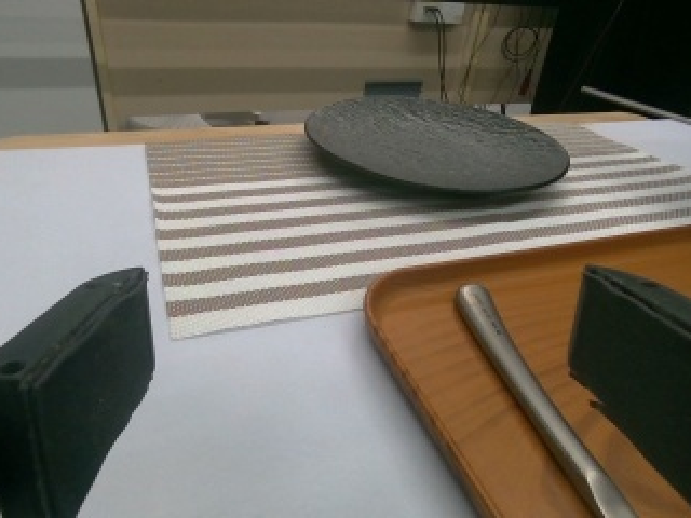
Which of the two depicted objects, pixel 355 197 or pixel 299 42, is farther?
pixel 299 42

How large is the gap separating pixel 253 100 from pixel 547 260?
129.7 centimetres

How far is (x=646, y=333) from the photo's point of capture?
79 millimetres

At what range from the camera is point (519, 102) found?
1.772 meters

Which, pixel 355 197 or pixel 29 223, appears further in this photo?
pixel 355 197

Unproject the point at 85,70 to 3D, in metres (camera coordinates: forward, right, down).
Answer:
(1.157, -0.674, -0.490)

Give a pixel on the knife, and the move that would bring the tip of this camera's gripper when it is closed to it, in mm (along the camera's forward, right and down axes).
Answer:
(530, 398), offset (68, 68, 45)

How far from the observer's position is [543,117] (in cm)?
60.4

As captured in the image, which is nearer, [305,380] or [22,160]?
[305,380]

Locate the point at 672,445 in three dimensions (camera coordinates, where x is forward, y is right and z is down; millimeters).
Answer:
(76, 50, 29)

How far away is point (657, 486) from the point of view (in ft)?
0.537

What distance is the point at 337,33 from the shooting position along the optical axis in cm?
139.5

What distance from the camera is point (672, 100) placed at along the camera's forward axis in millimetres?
1323

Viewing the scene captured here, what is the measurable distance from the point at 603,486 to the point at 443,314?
0.093 m

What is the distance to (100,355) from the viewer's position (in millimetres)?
69

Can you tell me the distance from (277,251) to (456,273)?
9.7 cm

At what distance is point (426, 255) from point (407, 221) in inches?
1.60

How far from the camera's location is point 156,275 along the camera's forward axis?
0.231m
